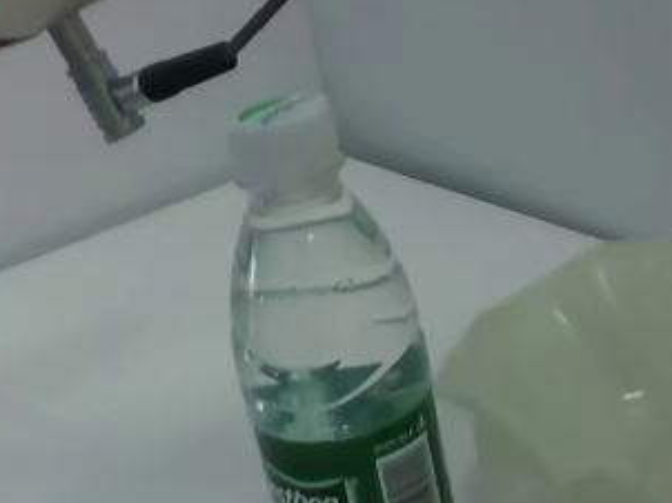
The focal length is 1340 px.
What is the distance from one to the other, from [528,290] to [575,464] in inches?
3.61

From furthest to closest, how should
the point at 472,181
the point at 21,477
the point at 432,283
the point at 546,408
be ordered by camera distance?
1. the point at 472,181
2. the point at 432,283
3. the point at 21,477
4. the point at 546,408

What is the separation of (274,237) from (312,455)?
2.68 inches

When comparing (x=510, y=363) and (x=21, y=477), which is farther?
(x=21, y=477)

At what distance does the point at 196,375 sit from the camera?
0.652 m

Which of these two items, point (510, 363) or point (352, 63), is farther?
point (352, 63)

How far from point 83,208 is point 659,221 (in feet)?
1.245

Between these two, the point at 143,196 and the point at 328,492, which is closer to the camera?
the point at 328,492

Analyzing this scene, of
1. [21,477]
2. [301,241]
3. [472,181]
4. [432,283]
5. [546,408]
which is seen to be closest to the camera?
[301,241]

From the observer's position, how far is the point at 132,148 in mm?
877

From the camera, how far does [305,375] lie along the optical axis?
1.302 ft

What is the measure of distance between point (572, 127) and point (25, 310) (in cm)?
32.3

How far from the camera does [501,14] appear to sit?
72.1 cm

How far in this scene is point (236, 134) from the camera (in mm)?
383

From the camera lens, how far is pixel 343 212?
0.395 meters

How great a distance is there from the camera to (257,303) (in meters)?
0.397

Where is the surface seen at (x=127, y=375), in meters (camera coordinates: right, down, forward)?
(-0.104, 0.062, 0.667)

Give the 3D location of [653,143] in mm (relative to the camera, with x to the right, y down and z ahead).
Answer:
(149, -50, 652)

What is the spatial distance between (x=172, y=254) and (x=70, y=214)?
0.316 ft

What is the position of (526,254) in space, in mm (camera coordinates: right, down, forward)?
(99, 2, 708)

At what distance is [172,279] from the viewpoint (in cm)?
77.5

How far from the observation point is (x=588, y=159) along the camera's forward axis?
701 mm

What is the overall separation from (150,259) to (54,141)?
4.14 inches
